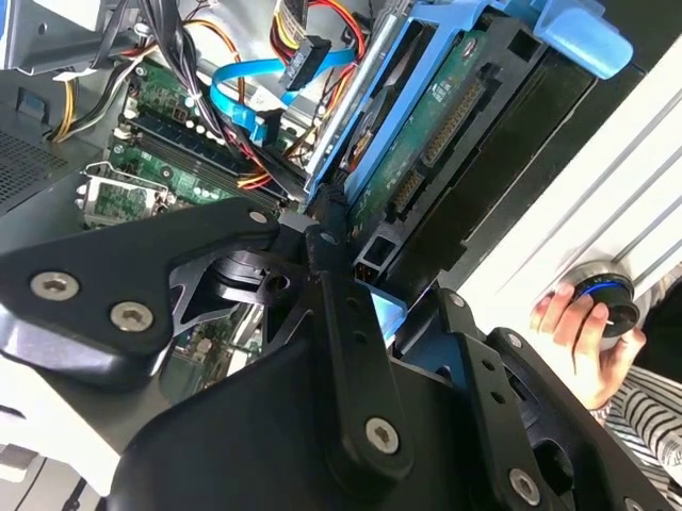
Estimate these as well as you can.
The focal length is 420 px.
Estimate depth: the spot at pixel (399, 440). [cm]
6
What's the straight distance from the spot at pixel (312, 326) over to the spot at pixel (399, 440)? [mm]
31
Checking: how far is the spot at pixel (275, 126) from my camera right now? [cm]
19
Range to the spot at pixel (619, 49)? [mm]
84
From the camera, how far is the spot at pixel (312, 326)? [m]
0.09
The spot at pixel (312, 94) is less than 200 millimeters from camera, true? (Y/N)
N
